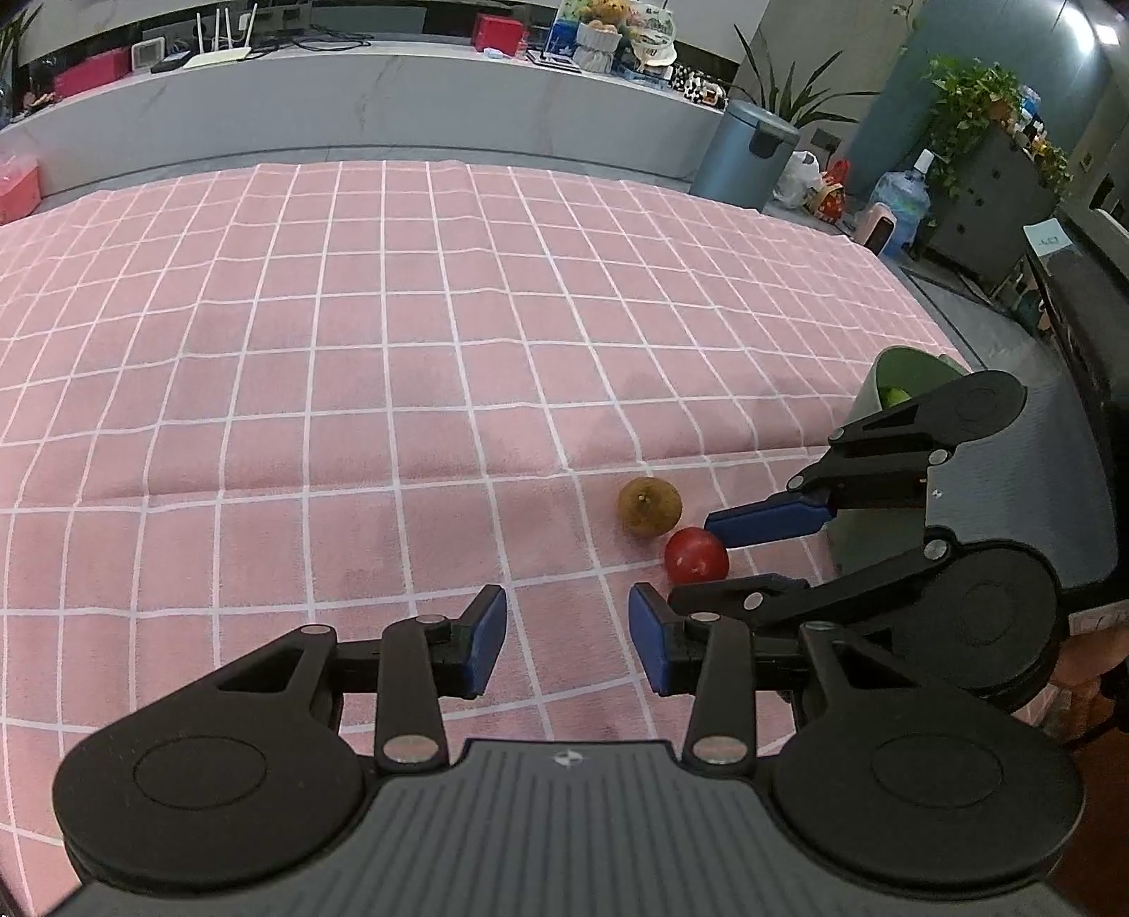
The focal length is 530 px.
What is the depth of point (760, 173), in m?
1.335
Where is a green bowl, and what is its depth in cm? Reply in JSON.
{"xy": [918, 364], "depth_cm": 26.7}
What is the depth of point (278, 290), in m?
0.265
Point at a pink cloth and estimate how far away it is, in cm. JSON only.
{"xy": [424, 353], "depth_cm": 26.4}
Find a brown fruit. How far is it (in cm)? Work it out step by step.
Pixel: (650, 506)
Edge pixels: (616, 508), (682, 508)
Size in pixels = 682 − 616 = 66 px
True size ≈ 2.9 cm
Depth = focal length × true size ÷ size in pixels = 530 × 2.9 ÷ 66 = 23.3 cm
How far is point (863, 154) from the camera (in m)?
1.923
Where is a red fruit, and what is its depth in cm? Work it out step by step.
Pixel: (696, 558)
Edge pixels: (663, 559), (726, 550)
Size in pixels = √((726 − 663)² + (559 − 550)²) = 64 px
True size ≈ 2.7 cm
Depth = focal length × true size ÷ size in pixels = 530 × 2.7 ÷ 64 = 22.4 cm
